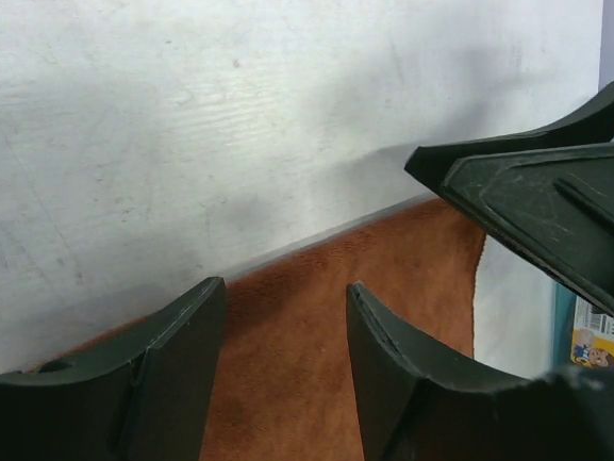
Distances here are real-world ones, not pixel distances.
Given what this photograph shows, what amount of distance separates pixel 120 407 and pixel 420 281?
0.720 ft

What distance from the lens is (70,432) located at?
5.3cm

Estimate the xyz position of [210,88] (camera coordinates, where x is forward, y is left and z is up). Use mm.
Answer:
(160, 37, 54)

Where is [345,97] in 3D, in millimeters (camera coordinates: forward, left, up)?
(212, -19, 67)

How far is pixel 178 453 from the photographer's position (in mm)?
96

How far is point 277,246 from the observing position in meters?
0.190

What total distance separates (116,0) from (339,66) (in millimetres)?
107

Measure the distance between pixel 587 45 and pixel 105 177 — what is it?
52.1 cm

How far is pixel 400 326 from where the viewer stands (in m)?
0.101

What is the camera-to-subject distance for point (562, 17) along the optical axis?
0.400 meters

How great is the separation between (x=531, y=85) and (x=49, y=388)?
418 millimetres

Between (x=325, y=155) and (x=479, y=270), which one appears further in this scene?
(x=479, y=270)

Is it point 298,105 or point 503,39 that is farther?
point 503,39

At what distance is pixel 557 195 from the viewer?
148mm

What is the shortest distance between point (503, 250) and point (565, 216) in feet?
0.751

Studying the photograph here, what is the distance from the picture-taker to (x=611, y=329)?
1.382 feet

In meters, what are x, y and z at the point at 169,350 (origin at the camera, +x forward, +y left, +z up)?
(0.089, 0.030, -0.026)

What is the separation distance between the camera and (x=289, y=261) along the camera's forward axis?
0.190m

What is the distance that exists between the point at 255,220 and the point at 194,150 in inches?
1.59

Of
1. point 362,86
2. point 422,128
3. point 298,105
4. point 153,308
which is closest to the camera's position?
point 153,308

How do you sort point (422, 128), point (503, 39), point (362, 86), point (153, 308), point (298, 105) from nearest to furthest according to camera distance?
point (153, 308), point (298, 105), point (362, 86), point (422, 128), point (503, 39)

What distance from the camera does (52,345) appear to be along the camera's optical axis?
13.0 cm

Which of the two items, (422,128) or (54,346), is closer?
(54,346)
